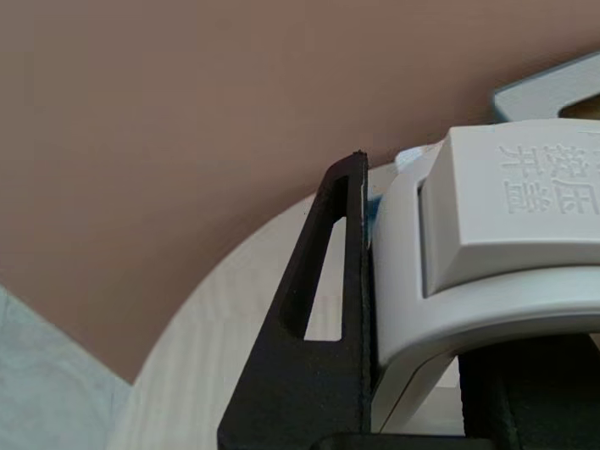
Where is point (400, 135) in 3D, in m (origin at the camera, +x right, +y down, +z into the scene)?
(0.106, -0.094, 0.564)

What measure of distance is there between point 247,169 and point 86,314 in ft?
1.075

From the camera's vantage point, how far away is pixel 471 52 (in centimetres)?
48.8

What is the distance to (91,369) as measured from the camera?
140.5 centimetres

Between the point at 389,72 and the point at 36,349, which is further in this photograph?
the point at 36,349

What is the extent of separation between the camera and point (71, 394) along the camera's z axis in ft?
4.514

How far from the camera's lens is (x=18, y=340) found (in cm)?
149.4

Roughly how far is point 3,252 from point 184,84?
0.304 metres

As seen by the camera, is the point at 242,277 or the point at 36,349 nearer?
the point at 242,277

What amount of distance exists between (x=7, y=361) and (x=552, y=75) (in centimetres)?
144.2

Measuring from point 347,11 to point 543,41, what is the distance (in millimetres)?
196

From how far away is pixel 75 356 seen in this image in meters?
1.433

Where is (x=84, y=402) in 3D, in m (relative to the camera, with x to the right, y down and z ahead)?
(-0.491, 0.408, 1.357)

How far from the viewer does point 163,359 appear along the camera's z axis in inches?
19.43

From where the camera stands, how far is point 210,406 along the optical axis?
0.459 m

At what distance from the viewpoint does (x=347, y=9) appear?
43.9 cm

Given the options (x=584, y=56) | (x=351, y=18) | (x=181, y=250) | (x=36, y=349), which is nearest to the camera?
(x=351, y=18)
